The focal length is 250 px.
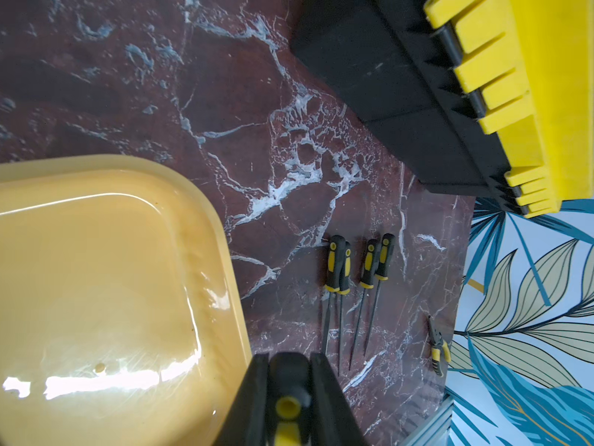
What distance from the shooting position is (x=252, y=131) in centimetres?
21.7

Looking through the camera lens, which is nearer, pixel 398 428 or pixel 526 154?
pixel 526 154

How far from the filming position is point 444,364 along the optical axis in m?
0.573

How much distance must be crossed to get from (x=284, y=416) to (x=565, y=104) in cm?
26.2

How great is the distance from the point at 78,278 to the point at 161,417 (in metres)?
0.123

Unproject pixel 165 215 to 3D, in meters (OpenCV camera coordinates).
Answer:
(-0.094, -0.005, 0.175)

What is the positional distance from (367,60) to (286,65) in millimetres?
73

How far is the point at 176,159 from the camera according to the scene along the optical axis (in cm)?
18.1

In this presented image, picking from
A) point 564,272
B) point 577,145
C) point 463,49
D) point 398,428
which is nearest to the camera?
point 463,49

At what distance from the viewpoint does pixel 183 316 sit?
194 mm

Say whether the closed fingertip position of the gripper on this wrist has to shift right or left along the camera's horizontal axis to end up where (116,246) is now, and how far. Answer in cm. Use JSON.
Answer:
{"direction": "left", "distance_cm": 11.6}

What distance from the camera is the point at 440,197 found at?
0.473m

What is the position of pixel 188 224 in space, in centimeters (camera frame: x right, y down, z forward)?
(-7.4, 0.1, 16.7)

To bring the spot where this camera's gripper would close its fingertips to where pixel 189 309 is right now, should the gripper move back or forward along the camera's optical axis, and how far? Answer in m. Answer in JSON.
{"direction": "forward", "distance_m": 0.101}

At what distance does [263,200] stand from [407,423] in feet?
1.761

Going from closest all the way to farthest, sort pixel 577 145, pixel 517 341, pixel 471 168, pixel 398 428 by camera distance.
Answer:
pixel 577 145, pixel 471 168, pixel 398 428, pixel 517 341

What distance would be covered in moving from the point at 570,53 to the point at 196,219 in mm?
239

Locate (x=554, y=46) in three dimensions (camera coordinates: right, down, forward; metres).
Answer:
(0.149, -0.096, 0.149)

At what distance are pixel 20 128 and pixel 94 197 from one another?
46 millimetres

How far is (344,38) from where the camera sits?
19.2 centimetres

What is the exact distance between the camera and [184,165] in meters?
0.185

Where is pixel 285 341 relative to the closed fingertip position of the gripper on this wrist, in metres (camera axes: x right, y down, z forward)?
(-0.010, 0.071, 0.176)

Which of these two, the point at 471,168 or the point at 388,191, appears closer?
the point at 471,168

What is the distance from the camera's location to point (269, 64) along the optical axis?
219mm

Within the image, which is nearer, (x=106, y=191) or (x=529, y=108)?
(x=106, y=191)

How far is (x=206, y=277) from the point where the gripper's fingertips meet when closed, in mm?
101

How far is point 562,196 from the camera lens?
29.8 centimetres
